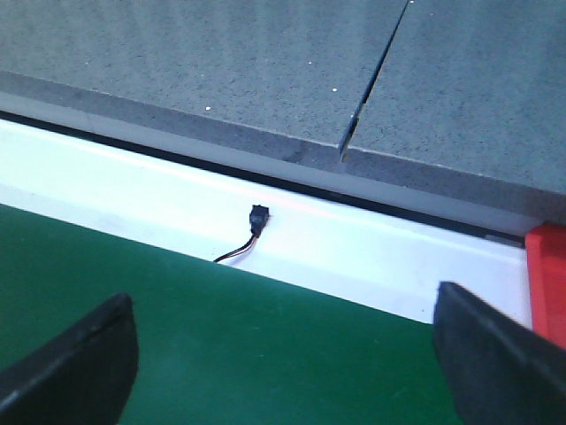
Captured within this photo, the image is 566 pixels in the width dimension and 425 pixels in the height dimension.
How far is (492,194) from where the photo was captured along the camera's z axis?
445 millimetres

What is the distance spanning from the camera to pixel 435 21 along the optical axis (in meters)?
0.690

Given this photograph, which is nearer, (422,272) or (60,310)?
(60,310)

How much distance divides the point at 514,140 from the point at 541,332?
0.203 m

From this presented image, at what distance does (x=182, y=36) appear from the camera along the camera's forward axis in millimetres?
646

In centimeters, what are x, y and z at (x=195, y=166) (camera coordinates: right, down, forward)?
(-11.5, -4.8, 58.6)

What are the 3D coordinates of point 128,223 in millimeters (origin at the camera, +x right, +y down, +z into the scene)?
(-177, 25, 511)

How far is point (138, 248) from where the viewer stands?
400 mm

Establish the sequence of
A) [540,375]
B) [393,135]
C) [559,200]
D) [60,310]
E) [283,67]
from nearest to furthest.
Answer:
1. [540,375]
2. [60,310]
3. [559,200]
4. [393,135]
5. [283,67]

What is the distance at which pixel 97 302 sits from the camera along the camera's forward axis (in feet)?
1.188

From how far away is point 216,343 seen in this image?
1.105 feet

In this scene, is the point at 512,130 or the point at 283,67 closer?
the point at 512,130

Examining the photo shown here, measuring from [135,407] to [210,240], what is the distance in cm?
21.4

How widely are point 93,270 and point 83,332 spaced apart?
1.045 ft

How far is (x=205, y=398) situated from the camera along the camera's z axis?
309mm

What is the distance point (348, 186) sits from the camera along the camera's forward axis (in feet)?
1.719

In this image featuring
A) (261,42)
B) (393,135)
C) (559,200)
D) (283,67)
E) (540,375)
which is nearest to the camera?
(540,375)

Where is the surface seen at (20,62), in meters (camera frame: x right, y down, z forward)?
(-0.346, -0.187, 0.586)

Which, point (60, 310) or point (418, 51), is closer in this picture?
point (60, 310)

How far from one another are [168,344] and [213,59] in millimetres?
403

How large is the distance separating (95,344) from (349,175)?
0.432m

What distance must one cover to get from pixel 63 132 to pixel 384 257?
483mm

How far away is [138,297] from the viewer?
365mm
